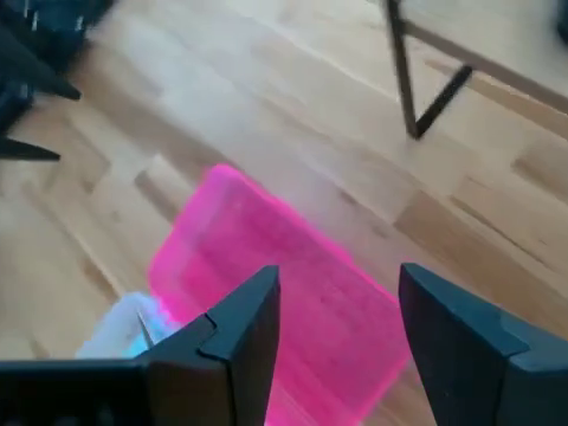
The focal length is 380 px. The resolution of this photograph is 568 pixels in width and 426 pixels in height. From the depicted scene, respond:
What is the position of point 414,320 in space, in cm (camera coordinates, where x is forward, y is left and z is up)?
(9.2, -3.2, -2.6)

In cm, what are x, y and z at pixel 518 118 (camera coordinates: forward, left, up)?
(29.9, -19.1, 7.7)

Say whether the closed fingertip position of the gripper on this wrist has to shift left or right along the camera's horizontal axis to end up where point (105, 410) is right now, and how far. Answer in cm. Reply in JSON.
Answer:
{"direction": "left", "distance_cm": 3.4}

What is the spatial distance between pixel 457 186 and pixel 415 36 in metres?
0.146

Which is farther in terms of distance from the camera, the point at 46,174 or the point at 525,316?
the point at 46,174

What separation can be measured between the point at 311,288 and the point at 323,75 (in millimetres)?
208

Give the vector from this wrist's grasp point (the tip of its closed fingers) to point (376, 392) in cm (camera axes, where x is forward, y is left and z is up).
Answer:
(17.6, -5.3, -11.6)

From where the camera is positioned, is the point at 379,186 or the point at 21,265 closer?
the point at 379,186

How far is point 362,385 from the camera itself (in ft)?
0.947

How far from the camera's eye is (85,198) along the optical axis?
44.6 cm

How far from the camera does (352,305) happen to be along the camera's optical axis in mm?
308

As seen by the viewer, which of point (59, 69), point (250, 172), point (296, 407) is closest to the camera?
point (296, 407)

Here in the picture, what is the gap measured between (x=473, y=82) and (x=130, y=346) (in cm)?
39.5

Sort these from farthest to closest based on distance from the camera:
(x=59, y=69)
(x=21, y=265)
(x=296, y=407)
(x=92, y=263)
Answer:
(x=59, y=69), (x=21, y=265), (x=92, y=263), (x=296, y=407)

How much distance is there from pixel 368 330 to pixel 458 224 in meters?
0.110

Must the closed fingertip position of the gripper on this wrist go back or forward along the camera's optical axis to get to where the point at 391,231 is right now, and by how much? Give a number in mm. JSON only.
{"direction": "forward", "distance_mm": 204}

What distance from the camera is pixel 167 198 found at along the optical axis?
405 millimetres

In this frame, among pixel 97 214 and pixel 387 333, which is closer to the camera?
pixel 387 333

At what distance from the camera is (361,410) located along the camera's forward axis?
284 mm

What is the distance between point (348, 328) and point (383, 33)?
0.277 meters

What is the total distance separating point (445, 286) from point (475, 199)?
0.788ft

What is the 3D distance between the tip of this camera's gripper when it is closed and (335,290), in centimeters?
21.4

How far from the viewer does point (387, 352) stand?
288 mm

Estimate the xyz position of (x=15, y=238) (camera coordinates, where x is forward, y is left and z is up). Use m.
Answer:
(0.469, 0.314, -0.030)

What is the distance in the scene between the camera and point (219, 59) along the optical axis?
0.430 m

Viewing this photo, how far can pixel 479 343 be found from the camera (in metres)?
0.064

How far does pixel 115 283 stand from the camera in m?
0.400
